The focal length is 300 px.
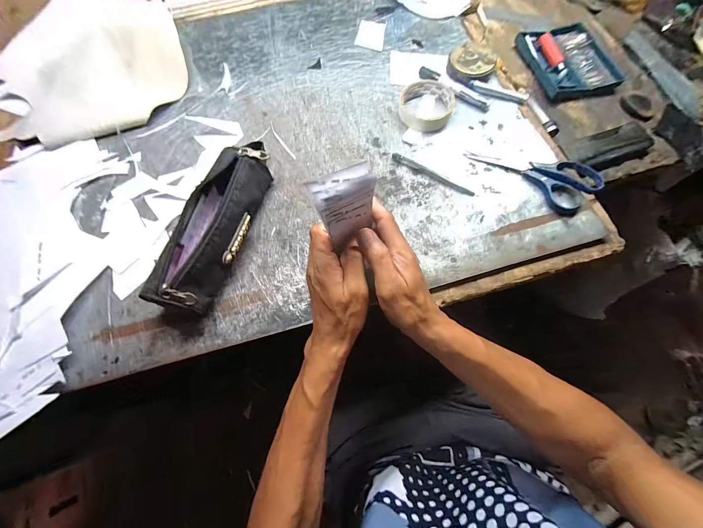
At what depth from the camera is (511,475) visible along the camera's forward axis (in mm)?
378

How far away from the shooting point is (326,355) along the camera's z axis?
11.70 inches

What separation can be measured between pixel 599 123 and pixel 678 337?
56.35 inches

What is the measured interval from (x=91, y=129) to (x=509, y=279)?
2.128 feet

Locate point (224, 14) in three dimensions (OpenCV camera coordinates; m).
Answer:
(-0.245, -0.479, 0.571)

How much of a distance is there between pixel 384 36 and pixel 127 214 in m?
0.53

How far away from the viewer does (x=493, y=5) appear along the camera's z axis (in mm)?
607

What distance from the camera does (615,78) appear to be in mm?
511

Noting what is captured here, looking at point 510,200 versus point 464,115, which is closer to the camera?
point 510,200

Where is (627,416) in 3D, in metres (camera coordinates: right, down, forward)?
(1.120, 0.621, 1.206)

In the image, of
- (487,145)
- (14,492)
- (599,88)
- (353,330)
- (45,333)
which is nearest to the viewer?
(353,330)

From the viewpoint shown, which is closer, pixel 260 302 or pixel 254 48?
pixel 260 302

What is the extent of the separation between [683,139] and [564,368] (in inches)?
44.76

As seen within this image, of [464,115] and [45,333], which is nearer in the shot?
[45,333]

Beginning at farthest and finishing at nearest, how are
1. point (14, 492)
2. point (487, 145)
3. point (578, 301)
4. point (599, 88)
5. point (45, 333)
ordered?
point (578, 301) > point (14, 492) > point (599, 88) > point (487, 145) > point (45, 333)

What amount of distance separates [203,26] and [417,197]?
1.765ft

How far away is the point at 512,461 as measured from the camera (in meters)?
0.41

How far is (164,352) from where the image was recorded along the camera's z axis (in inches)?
13.92

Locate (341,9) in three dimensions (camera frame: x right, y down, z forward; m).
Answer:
(-0.020, -0.493, 0.575)

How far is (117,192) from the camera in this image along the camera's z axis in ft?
1.42

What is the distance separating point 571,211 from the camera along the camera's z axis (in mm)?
392

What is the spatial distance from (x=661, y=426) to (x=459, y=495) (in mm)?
1396

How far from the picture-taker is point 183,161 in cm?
45.5
